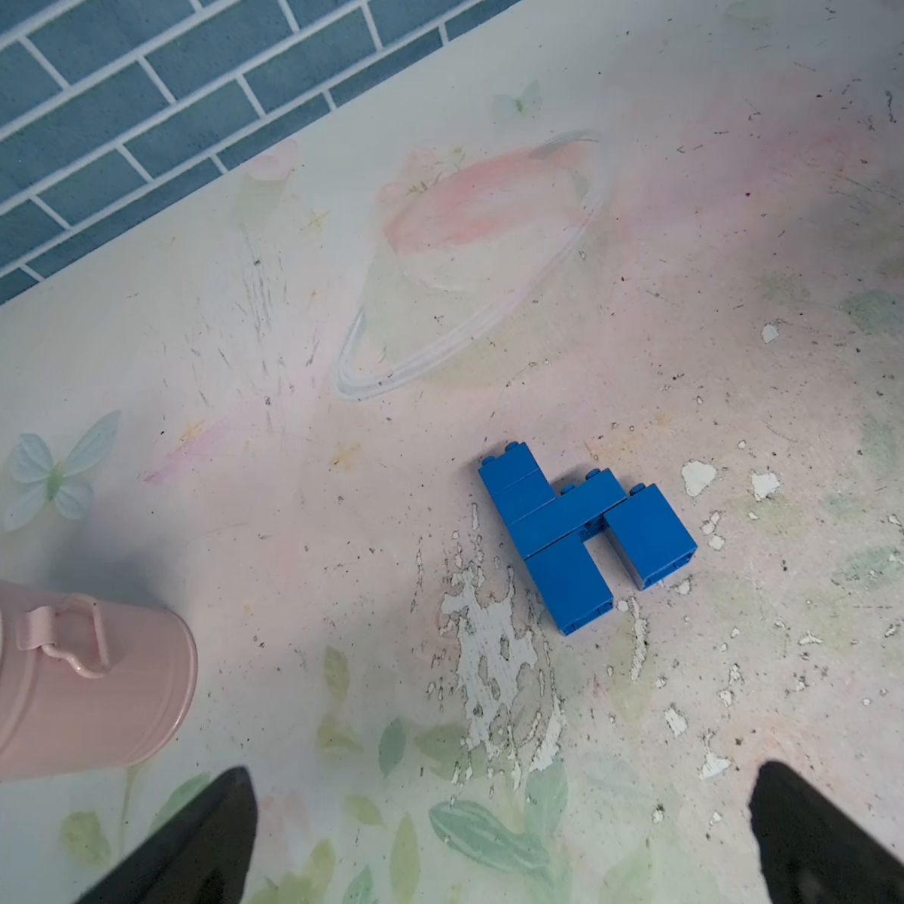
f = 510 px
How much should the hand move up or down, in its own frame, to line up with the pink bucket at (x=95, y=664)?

10.3 centimetres down

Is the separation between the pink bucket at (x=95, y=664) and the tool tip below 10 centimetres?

no

